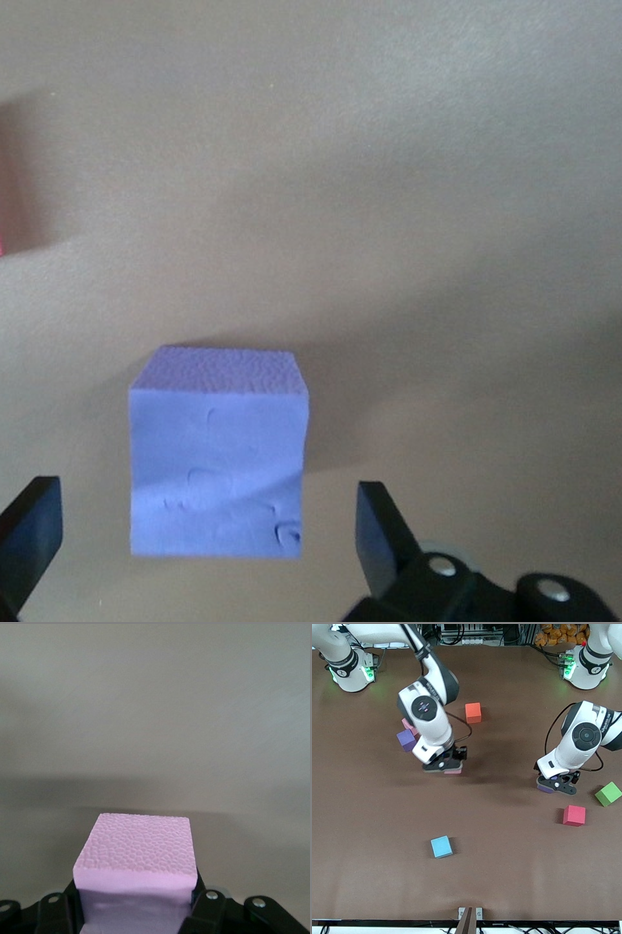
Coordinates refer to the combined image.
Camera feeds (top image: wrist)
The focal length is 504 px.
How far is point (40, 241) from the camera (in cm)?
21.3
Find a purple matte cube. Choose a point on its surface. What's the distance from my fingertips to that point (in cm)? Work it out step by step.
Where the fingertips would meet: pixel (209, 506), depth ≈ 16.4 cm
Purple matte cube: pixel (218, 455), depth ≈ 16.6 cm
Forward = object depth - fingertip depth = 16.6 - 16.4 = 0.2 cm
Right of the fingertips ≈ 0.3 cm
Down from the fingertips ≈ -1.6 cm
Total distance = sqrt(forward^2 + right^2 + down^2) = sqrt(0.2^2 + 0.3^2 + (-1.6)^2) = 1.6 cm
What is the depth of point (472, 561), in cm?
24.2
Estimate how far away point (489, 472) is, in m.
0.23
